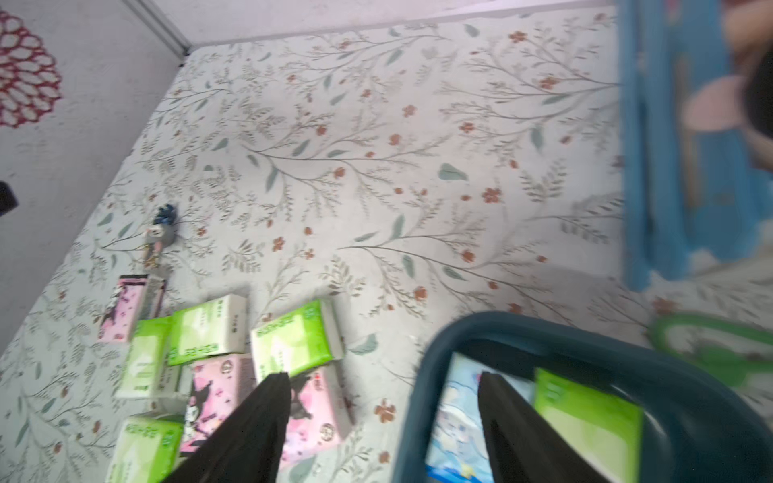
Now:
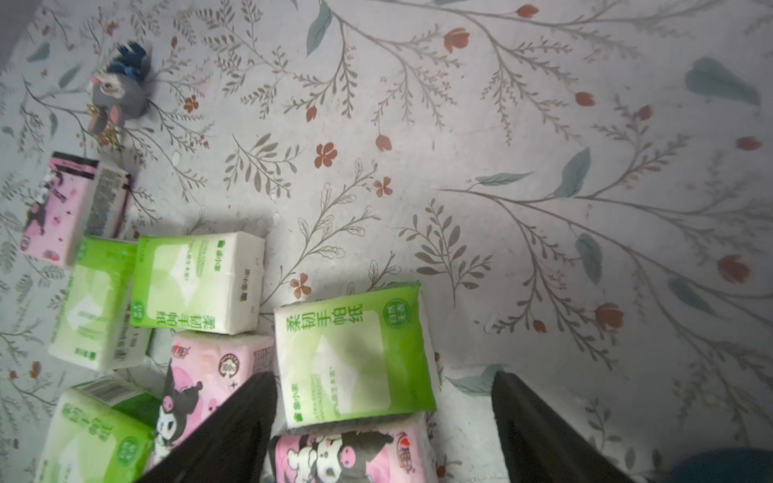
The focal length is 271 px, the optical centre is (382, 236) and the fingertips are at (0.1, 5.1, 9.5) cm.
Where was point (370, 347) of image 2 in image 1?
[298, 333]
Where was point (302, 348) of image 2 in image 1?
[265, 344]
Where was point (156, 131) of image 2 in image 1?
[180, 251]
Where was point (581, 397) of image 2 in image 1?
[412, 338]
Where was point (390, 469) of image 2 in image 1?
[311, 393]
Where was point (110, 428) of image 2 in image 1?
[156, 430]
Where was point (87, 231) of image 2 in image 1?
[140, 317]
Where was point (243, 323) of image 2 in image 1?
[235, 345]
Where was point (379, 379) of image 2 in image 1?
[303, 349]
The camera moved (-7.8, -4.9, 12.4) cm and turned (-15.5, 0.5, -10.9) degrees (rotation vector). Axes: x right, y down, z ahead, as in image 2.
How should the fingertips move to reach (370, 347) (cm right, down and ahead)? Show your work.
Match in image 1: (298, 333)
Lens distortion: small
With the camera's turn undone = (298, 333) rotated by (15.5, -0.5, 10.9) degrees = (290, 240)
Disparity in y = 240 − 347 = -107 px
Pixels from centre = 240 − 236 = 4 px
Depth = (focal length × move down − pixels from centre × move ahead) ÷ disparity = (271 × (-4.9) − 4 × 12.4) ÷ (-107) = (-1327.9 − 49.6) ÷ (-107) = -1377.5 ÷ (-107) = 12.9 cm
Right of the camera ≈ -0.6 cm
Down from the camera ≈ 5.0 cm
Offset = (right, down, depth) − fingertips = (-0.6, 5.0, 12.9) − (0.1, 5.1, 9.5) = (-0.7, -0.1, 3.4) cm
Between the fingers? no
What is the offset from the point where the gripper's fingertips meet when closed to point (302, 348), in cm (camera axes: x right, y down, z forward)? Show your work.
Match in image 1: (265, 344)
Lens distortion: small
With the camera's turn undone = (265, 344) rotated by (15.5, -0.5, 10.9) degrees = (258, 244)
Disparity in y = 244 − 348 = -104 px
Pixels from centre = 244 − 236 = 8 px
Depth = (focal length × move down − pixels from centre × move ahead) ÷ disparity = (271 × (-4.9) − 8 × 12.4) ÷ (-104) = (-1327.9 − 99.2) ÷ (-104) = -1427.1 ÷ (-104) = 13.7 cm
Right of the camera ≈ -4.0 cm
Down from the camera ≈ 5.4 cm
Offset = (right, down, depth) − fingertips = (-4.0, 5.4, 13.7) − (0.1, 5.1, 9.5) = (-4.1, 0.3, 4.2) cm
Between the fingers? no
